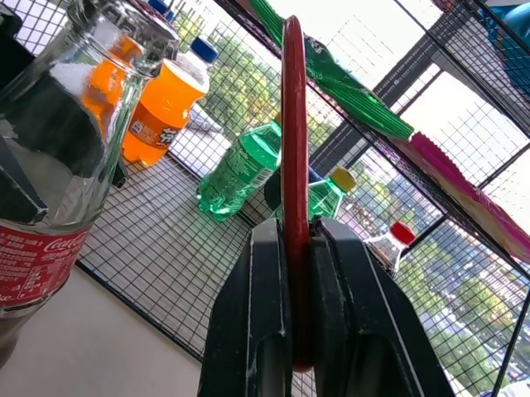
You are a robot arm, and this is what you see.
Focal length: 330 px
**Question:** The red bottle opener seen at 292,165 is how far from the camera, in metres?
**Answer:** 0.082

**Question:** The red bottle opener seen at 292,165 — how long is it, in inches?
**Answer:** 3.6

